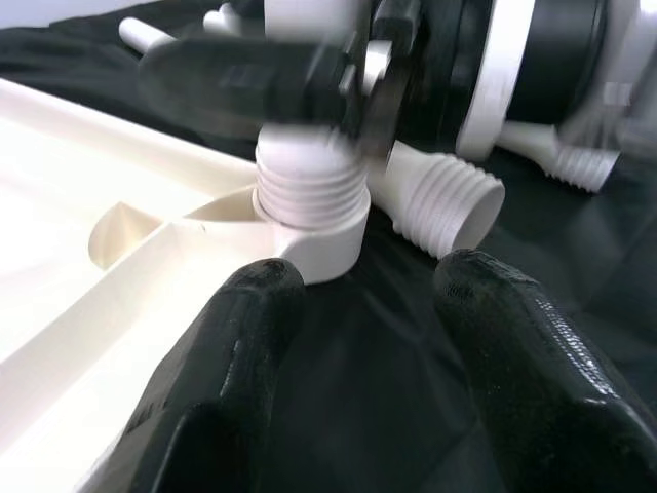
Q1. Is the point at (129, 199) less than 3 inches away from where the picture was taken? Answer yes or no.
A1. No.

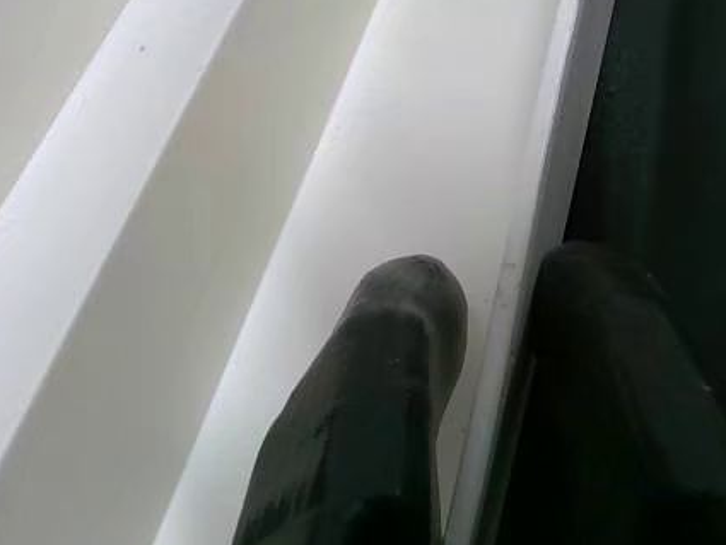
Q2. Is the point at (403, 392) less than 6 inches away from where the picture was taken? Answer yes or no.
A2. Yes.

